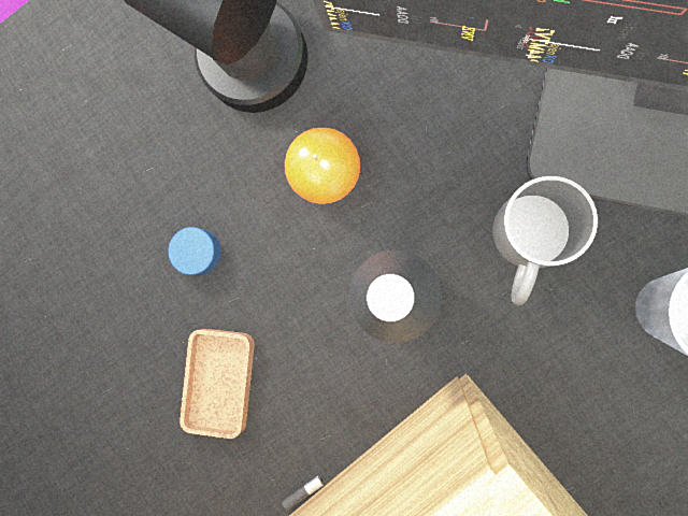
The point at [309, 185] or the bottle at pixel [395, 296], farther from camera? the point at [309, 185]
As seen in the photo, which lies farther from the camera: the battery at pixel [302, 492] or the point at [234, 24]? the battery at pixel [302, 492]
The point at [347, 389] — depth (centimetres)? 60.0cm
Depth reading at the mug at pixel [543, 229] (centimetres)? 57.9cm
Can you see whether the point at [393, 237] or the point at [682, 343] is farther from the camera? the point at [393, 237]
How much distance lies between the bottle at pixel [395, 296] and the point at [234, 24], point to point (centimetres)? 23.8cm
